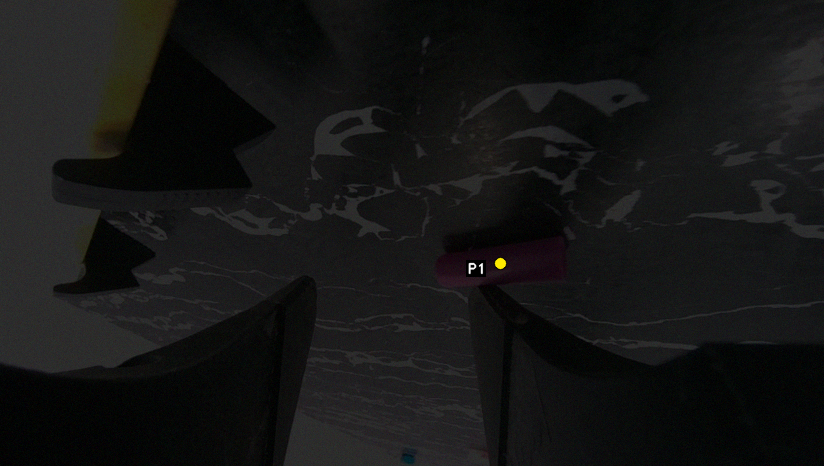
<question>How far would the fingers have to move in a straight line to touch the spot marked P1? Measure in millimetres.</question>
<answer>44</answer>
